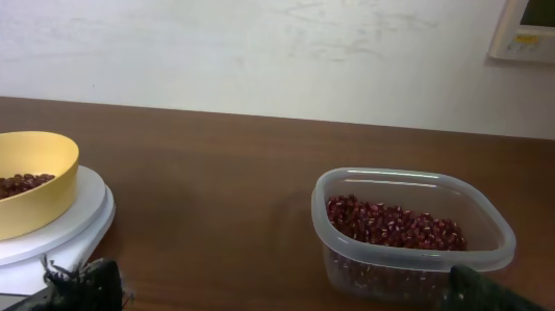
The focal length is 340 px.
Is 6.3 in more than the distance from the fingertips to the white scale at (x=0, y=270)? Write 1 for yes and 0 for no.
0
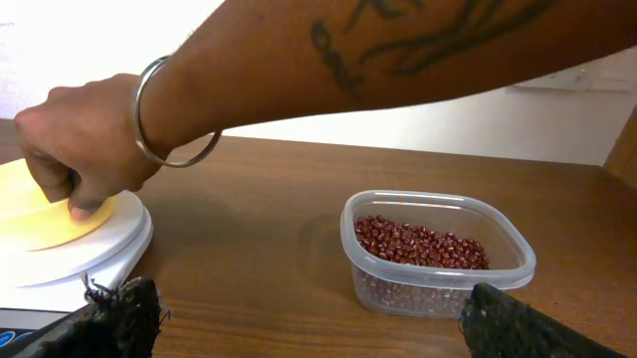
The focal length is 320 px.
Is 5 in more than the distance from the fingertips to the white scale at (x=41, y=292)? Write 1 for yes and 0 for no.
0
